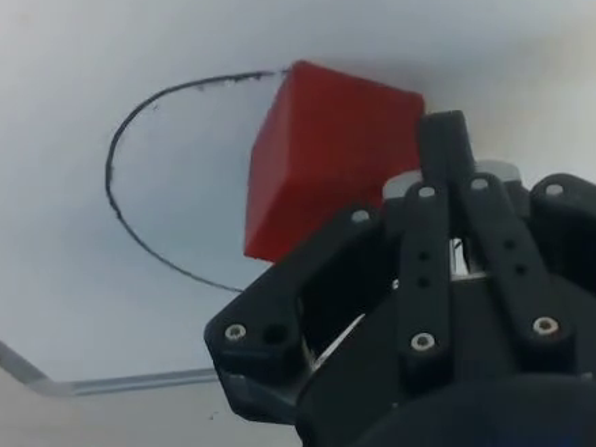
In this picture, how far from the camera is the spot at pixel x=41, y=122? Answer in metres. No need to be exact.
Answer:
0.32 m
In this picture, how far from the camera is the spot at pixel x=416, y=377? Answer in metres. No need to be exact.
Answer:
0.13 m
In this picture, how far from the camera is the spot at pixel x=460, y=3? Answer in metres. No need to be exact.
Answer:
0.26 m
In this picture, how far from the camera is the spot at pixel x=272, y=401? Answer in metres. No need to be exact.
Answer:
0.16 m
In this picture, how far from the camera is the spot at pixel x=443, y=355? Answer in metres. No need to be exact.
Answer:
0.13 m
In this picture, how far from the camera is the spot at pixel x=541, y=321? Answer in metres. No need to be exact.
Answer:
0.13 m
